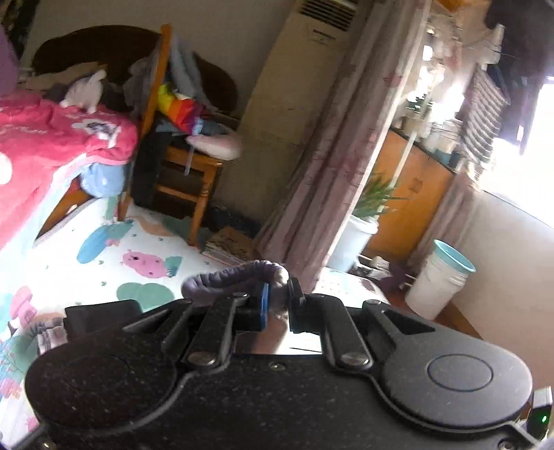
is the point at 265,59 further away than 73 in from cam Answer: no
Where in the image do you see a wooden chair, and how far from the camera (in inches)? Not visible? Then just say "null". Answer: 202,199, 42.0 in
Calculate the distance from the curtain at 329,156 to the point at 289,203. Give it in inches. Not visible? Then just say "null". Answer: ~10.3 in
